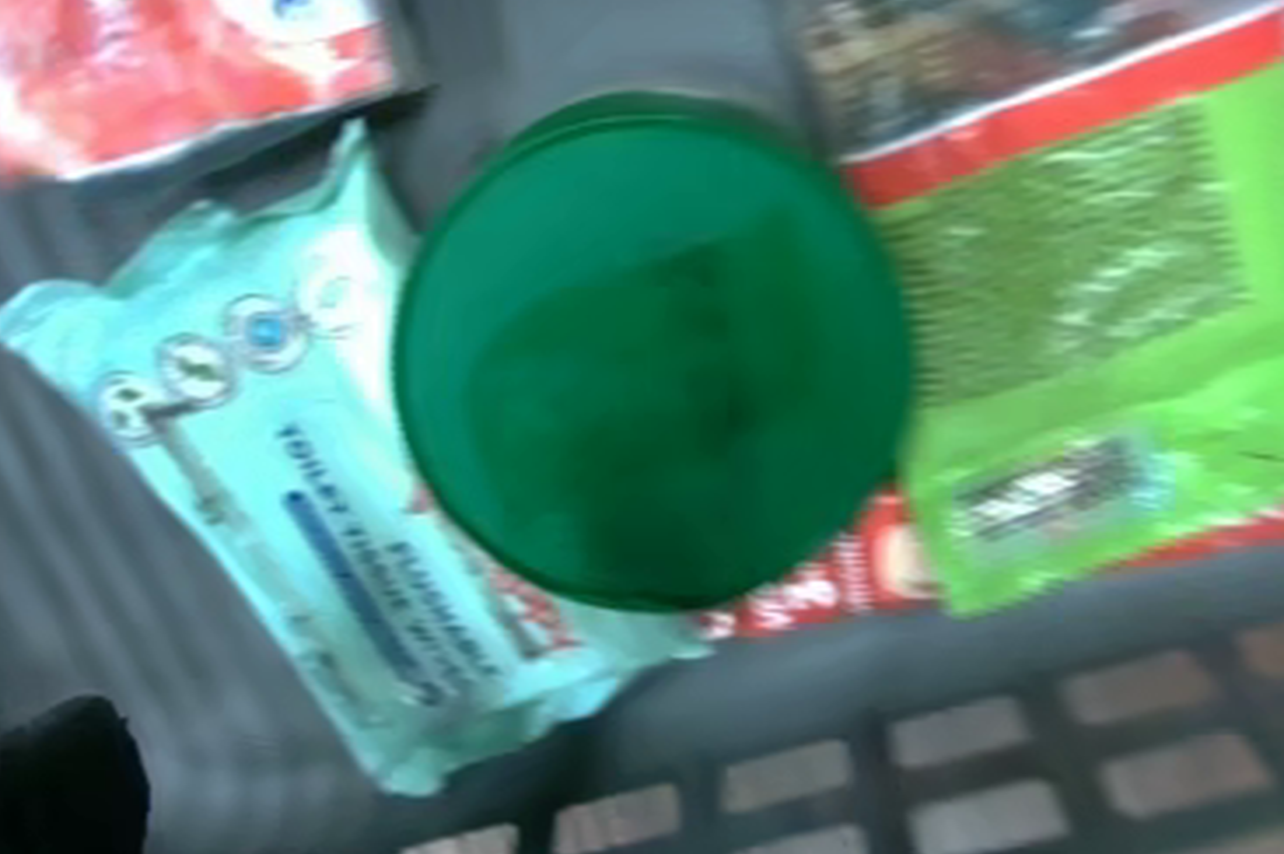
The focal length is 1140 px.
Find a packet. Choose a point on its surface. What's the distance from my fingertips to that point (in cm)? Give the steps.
Where the fingertips would meet: at (719, 761), depth ≈ 9.5 cm
Packet: at (211, 355), depth ≈ 19.2 cm
Forward = object depth - fingertip depth = 19.2 - 9.5 = 9.7 cm
Right of the fingertips ≈ -8.7 cm
Down from the fingertips ≈ -3.4 cm
Distance = √(forward² + right² + down²) = √(9.7² + (-8.7)² + (-3.4)²) = 13.5 cm
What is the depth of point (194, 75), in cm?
18.1
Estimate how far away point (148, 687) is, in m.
0.250
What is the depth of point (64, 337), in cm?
19.6
